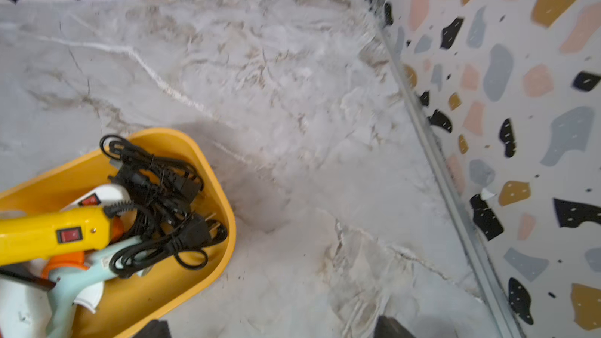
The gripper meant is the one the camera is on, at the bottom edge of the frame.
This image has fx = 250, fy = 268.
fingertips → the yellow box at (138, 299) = 22 cm
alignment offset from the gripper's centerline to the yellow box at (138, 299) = left: 14 cm, down: 12 cm
